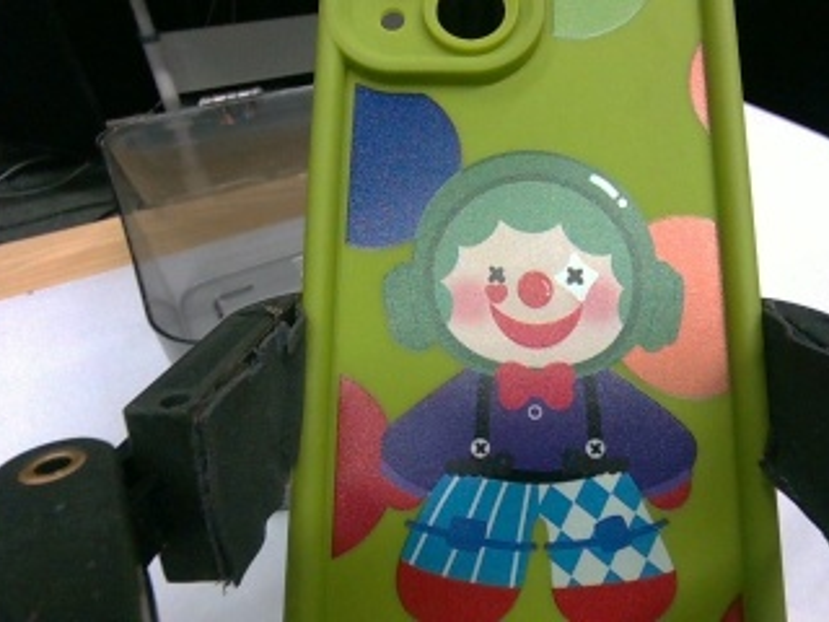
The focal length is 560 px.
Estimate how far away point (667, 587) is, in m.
0.079
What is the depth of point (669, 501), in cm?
8.0
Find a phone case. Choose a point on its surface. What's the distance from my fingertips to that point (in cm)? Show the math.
Where the fingertips would meet: pixel (522, 348), depth: about 11.4 cm
Phone case: pixel (529, 485), depth: about 8.0 cm
Ahead = object depth - fingertip depth = 8.0 - 11.4 = -3.4 cm
Right of the fingertips: about -0.2 cm
Down from the fingertips: about 1.7 cm
Straight-line distance = sqrt(ahead^2 + right^2 + down^2) = sqrt((-3.4)^2 + (-0.2)^2 + 1.7^2) = 3.8 cm
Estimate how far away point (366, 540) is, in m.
0.079
